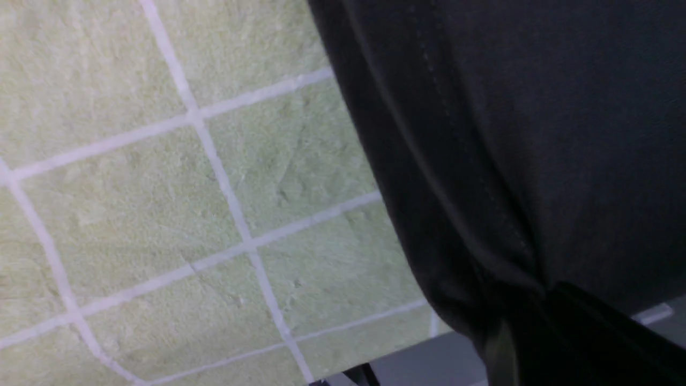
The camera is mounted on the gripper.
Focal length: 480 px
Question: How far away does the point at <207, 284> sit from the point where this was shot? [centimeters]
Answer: Estimated at 14.1 cm.

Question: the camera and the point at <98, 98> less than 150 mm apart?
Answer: yes

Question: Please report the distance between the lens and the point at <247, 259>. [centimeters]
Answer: Estimated at 14.3 cm.

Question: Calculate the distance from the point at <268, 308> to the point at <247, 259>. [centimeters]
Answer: They're about 1.7 cm apart.

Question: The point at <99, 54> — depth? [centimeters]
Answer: Estimated at 11.1 cm.

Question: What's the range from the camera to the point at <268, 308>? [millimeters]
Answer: About 148 mm from the camera.

